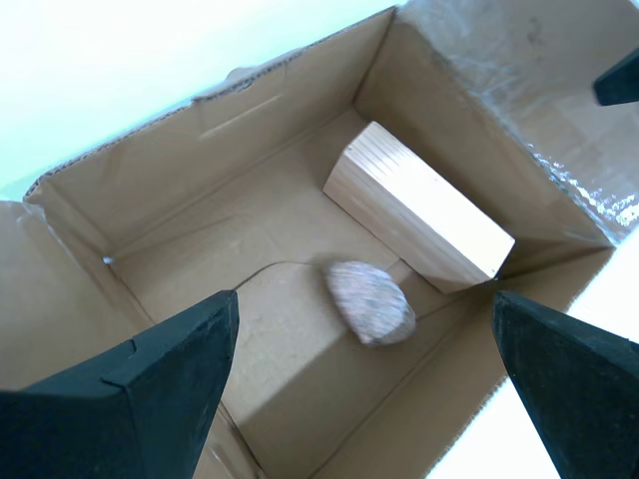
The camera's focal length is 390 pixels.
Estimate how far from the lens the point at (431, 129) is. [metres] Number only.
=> 0.283
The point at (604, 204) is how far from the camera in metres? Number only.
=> 0.224
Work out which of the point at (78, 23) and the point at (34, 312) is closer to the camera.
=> point at (34, 312)
